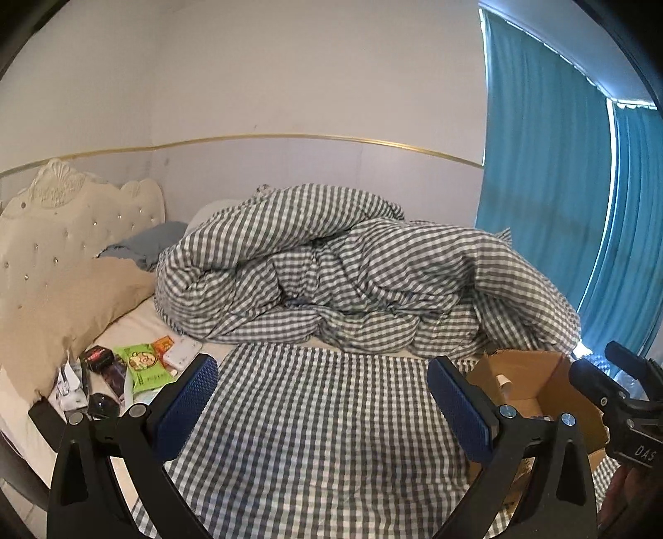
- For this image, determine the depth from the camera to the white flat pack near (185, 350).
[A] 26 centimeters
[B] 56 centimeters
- [B]
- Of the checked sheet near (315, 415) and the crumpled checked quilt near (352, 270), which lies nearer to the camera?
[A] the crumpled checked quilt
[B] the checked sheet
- [B]
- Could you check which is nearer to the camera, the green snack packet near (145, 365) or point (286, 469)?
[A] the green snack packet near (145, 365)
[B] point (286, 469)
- [B]
